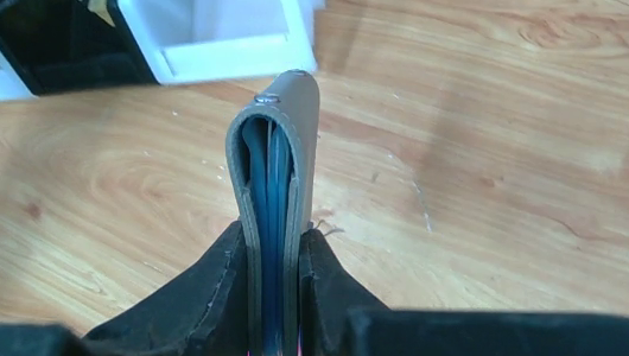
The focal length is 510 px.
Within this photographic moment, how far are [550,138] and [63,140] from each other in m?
0.379

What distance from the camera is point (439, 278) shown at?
0.328 meters

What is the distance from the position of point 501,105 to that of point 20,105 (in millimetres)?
405

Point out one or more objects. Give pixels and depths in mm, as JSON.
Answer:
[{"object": "card holder", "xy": [279, 164], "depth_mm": 116}]

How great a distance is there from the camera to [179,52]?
354 millimetres

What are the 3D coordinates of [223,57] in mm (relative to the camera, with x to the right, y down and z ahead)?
(-64, -85, 357)

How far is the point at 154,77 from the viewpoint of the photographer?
0.373 m

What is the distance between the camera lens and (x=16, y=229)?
0.440 meters

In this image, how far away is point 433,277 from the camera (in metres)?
0.329

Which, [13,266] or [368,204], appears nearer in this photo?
[368,204]

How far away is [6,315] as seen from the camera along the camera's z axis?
0.436m

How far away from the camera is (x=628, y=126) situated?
0.990 ft

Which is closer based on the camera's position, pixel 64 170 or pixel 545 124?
pixel 545 124

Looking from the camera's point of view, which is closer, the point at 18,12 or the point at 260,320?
the point at 260,320

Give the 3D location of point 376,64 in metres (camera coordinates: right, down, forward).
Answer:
(0.043, -0.078, 0.351)

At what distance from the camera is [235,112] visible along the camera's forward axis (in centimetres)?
38.2

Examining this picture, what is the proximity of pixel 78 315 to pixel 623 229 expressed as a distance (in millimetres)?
398

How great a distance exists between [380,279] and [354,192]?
6.0 centimetres
